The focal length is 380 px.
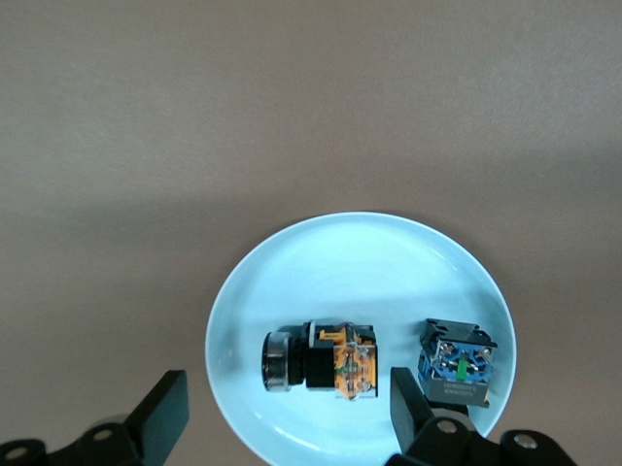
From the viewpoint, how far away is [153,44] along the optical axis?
212 millimetres

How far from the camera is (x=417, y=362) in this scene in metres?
0.236

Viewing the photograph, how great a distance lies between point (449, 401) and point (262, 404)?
0.118 meters

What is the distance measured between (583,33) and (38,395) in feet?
1.342

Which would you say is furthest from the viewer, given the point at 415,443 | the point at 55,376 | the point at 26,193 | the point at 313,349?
the point at 55,376

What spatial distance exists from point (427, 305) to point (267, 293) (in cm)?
9.8

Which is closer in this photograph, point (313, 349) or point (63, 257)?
point (313, 349)

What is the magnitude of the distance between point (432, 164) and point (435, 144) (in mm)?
11

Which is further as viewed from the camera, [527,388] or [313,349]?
[527,388]

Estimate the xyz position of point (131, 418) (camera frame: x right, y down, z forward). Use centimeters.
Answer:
(-5.7, 5.7, 11.6)

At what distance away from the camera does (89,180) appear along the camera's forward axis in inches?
9.10

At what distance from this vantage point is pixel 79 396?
0.866 feet

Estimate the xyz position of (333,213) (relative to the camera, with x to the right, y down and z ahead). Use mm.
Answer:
(12, -14, 225)

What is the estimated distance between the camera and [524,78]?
20.2cm

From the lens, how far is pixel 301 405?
24.9 cm

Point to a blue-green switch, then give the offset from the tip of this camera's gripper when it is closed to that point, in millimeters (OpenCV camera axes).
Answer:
(457, 364), offset (89, 8, 43)

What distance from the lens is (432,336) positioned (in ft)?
0.706

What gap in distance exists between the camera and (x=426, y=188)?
21.8 centimetres
